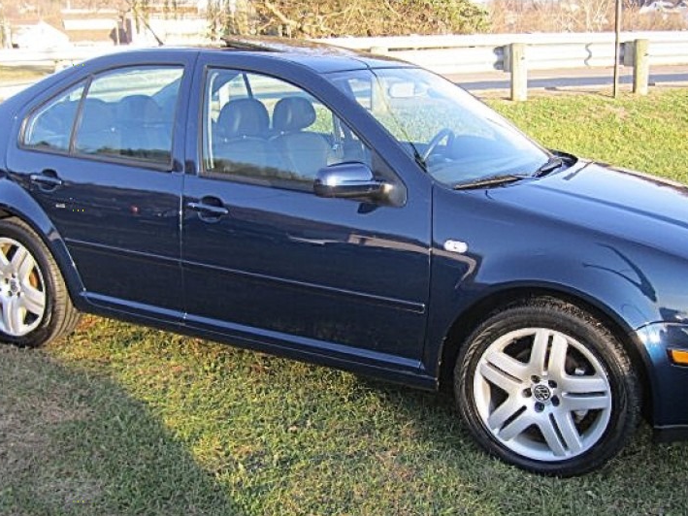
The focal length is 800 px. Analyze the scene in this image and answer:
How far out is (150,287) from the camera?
3.84 metres

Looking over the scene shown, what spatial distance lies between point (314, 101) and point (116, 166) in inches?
40.5

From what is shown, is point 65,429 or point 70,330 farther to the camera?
point 70,330

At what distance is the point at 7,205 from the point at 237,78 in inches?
55.9

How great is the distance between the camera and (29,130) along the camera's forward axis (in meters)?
4.20

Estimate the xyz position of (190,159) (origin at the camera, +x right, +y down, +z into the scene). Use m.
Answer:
(-0.69, -0.44, 3.63)

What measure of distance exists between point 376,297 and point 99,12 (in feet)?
70.6

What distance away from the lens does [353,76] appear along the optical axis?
3.68 meters

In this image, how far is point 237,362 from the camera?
4098mm

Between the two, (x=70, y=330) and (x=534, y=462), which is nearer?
(x=534, y=462)

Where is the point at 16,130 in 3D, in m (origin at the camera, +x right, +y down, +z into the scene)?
(-1.70, -0.67, 4.23)

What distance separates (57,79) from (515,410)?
286 cm

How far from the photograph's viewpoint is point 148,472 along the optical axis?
3099 millimetres

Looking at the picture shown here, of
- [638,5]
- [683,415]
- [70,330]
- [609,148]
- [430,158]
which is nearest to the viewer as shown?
[683,415]

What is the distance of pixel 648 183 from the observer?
379 centimetres

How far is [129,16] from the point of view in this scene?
63.3 ft

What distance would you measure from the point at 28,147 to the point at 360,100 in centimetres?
182

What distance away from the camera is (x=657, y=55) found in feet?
39.0

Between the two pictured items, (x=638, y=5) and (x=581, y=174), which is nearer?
(x=581, y=174)

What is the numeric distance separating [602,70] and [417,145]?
13635mm

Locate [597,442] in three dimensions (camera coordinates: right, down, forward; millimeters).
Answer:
(949, 692, 2981)

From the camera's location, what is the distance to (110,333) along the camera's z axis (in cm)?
450

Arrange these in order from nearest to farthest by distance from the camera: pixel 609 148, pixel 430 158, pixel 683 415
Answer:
pixel 683 415, pixel 430 158, pixel 609 148
